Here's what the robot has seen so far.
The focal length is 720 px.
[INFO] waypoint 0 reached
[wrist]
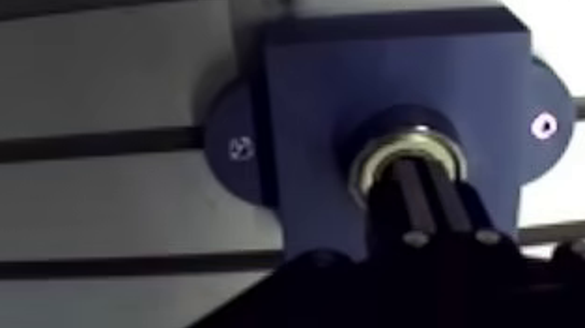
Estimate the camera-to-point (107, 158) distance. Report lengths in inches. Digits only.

9.2

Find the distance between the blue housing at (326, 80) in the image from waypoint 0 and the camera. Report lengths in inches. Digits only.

7.8

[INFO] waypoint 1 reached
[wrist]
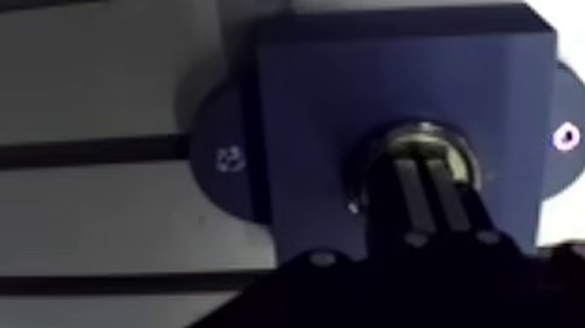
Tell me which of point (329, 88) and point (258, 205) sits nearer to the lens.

point (329, 88)

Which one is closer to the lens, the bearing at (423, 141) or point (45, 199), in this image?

bearing at (423, 141)

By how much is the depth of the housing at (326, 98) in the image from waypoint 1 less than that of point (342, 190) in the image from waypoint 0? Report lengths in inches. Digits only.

1.5

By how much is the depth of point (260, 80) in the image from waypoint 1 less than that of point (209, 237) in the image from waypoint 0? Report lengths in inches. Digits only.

3.0

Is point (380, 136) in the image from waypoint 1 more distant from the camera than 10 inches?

no

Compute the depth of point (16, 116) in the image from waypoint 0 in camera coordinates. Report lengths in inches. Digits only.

8.9

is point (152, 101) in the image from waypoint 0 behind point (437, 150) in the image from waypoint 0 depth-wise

yes

